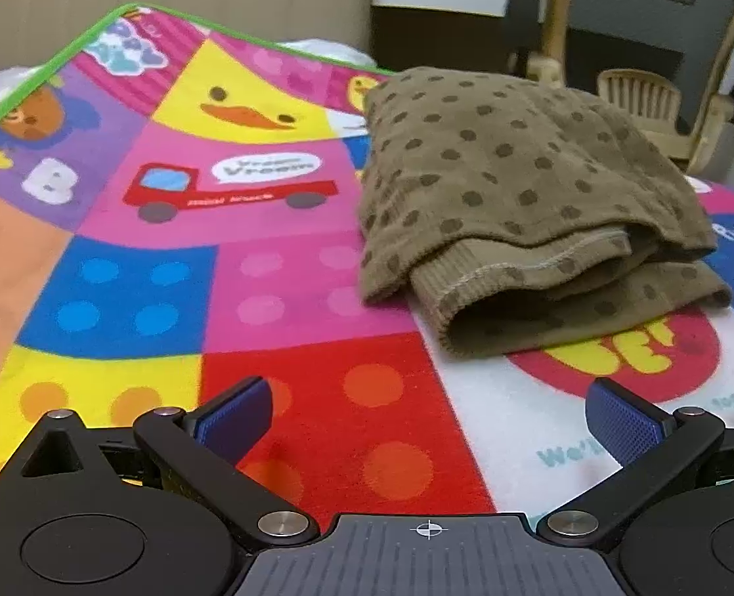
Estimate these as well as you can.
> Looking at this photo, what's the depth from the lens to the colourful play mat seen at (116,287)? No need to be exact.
Approximately 230 millimeters.
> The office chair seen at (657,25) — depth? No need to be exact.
Approximately 751 millimeters.
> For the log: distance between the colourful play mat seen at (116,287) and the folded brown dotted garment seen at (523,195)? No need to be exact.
Approximately 210 millimeters.
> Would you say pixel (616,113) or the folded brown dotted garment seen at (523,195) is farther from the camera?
Pixel (616,113).
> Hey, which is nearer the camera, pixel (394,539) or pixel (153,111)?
Pixel (394,539).
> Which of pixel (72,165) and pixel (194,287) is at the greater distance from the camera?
Pixel (72,165).
